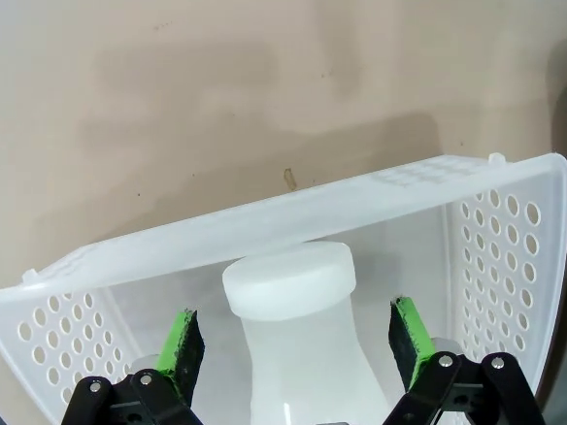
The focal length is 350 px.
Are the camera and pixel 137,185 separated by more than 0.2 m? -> no
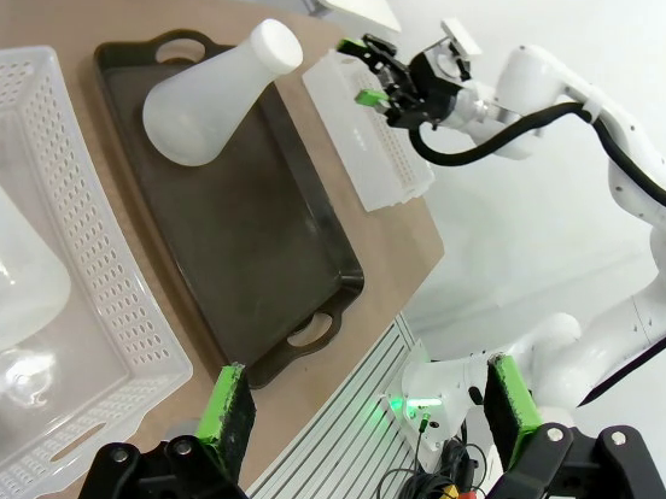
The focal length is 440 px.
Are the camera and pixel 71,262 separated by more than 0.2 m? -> yes
